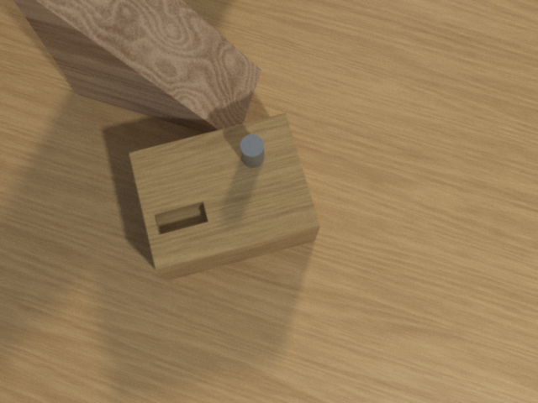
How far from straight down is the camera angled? 15 deg.
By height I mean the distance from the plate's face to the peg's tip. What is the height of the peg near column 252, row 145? 19 millimetres.
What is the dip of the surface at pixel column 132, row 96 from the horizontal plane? 90 deg.
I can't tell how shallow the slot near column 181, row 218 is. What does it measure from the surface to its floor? 9 millimetres.
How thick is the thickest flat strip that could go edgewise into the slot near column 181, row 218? 12 millimetres.
